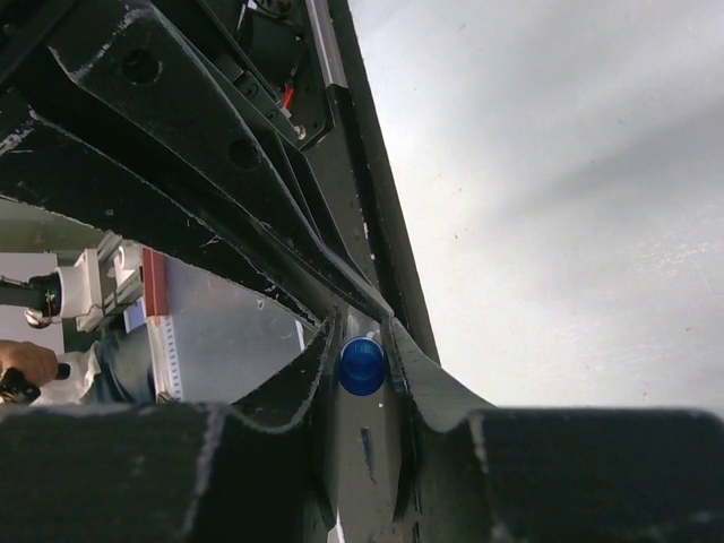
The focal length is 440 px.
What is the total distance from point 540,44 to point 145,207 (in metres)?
0.269

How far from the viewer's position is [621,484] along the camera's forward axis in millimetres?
30

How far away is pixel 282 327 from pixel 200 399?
0.831 ft

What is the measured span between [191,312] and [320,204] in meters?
0.552

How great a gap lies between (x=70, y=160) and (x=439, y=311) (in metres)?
0.277

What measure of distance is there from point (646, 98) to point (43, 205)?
0.278m

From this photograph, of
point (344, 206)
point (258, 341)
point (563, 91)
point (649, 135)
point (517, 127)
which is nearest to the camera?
point (649, 135)

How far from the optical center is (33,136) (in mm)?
94

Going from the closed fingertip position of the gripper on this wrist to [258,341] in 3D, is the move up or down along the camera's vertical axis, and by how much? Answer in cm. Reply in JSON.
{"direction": "down", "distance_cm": 6.2}

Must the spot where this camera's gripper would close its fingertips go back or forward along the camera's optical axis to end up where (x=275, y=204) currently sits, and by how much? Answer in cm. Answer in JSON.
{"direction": "back", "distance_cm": 2.0}

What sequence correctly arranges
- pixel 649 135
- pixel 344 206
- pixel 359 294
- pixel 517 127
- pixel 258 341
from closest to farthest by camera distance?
1. pixel 359 294
2. pixel 649 135
3. pixel 517 127
4. pixel 344 206
5. pixel 258 341

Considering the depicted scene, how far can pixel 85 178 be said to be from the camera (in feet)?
0.344

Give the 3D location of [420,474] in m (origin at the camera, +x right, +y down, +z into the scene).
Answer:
(0.006, 0.024, 0.052)

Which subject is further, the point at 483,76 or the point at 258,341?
the point at 258,341

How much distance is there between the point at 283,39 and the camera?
42.6cm

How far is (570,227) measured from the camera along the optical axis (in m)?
0.269

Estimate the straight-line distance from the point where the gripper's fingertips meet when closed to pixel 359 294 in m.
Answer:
0.011

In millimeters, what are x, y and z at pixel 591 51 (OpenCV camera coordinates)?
(132, -132, 259)

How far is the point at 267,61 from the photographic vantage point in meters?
0.422

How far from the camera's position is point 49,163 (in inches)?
3.88

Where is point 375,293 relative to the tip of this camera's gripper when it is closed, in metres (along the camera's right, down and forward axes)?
(0.004, -0.010, 0.012)

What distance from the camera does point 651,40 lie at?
0.237 m

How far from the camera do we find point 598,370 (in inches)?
10.21

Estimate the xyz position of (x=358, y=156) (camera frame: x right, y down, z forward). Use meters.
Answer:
(-0.008, -0.109, 0.410)

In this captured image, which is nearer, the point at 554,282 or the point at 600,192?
the point at 600,192

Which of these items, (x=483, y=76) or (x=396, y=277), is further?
(x=396, y=277)

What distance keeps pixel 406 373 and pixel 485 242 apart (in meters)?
0.235
